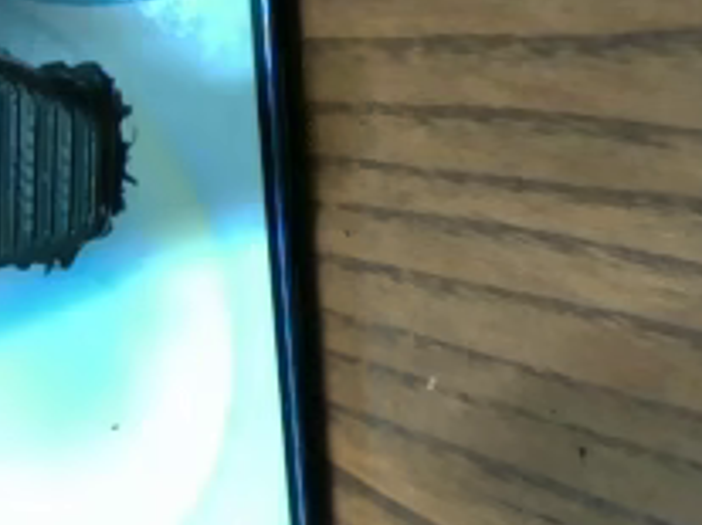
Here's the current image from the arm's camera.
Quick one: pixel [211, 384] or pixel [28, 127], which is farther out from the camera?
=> pixel [211, 384]
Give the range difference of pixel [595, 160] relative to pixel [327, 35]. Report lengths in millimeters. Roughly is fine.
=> -30
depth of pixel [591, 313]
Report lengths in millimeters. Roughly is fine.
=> 128
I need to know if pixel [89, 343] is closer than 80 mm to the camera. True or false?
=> false
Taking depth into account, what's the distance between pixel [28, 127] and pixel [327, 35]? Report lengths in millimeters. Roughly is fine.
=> 41
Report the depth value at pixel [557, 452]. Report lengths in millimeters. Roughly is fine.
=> 136
